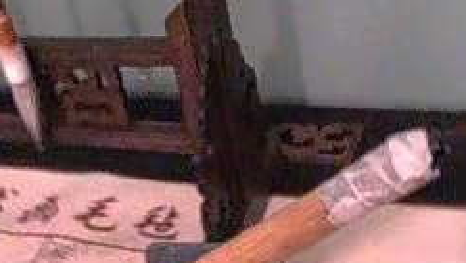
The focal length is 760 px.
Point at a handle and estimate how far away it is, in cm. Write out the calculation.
Position in the image: (397, 167)
Edges: (281, 209), (304, 249)
Size in pixels = sqrt((304 - 281)^2 + (249 - 209)^2) = 46 px
Actual size: about 1.3 cm
Depth = focal length * actual size / size in pixels = 760 * 1.3 / 46 = 21.5 cm
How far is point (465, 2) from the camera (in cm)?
42.0
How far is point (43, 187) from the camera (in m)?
0.437
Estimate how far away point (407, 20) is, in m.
0.436
